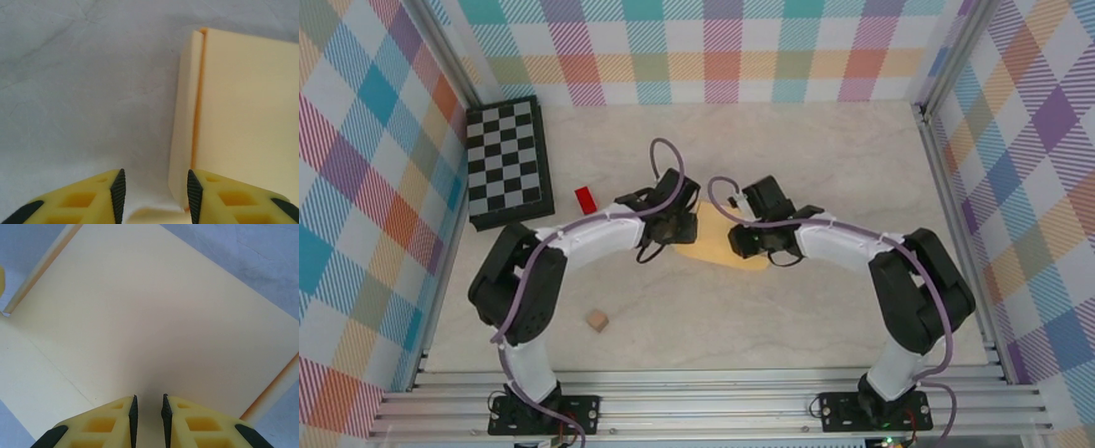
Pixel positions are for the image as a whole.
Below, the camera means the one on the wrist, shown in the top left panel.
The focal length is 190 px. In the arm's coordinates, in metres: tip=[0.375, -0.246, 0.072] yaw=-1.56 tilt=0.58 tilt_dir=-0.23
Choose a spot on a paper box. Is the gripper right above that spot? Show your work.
Paper box: at (250, 111)
Where the gripper would land: (145, 161)
Offset right in the picture ~ 0.060 m
Offset up in the picture ~ 0.034 m
Picture right, in the arm's axes = (cos(yaw), sin(yaw)) = (cos(-1.56), sin(-1.56)) = (0.011, -1.000)
Picture up, in the arm's axes = (-sin(yaw), cos(yaw)) = (1.000, 0.011)
Move = offset right * picture right + offset up * picture up = 0.060 * (0.011, -1.000) + 0.034 * (1.000, 0.011) = (0.035, -0.060) m
Target = tip + move = (0.375, -0.246) + (0.035, -0.060) = (0.410, -0.306) m
Length of the move = sqrt(0.035**2 + (-0.060)**2) = 0.069 m
Lined up (within 0.02 m)? 0.069 >= 0.02, so no
